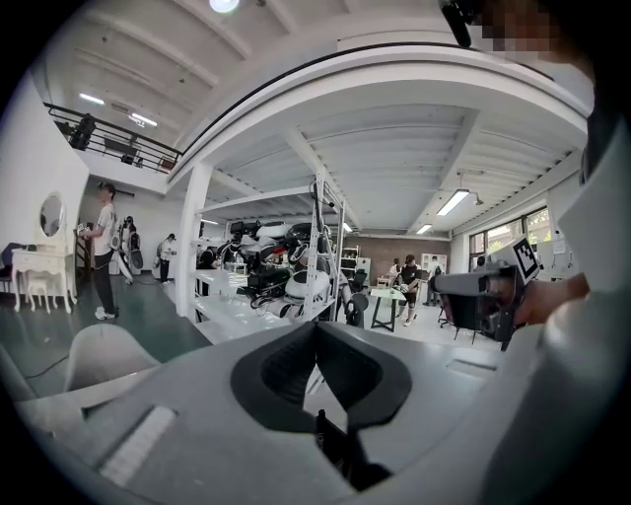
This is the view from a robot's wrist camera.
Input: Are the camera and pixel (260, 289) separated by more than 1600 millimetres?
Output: no
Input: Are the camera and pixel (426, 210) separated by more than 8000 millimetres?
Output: no
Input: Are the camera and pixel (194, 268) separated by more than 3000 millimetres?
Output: no
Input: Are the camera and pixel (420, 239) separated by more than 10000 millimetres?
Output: no
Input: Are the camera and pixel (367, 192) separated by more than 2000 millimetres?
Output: yes
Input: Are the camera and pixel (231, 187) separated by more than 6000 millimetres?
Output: no
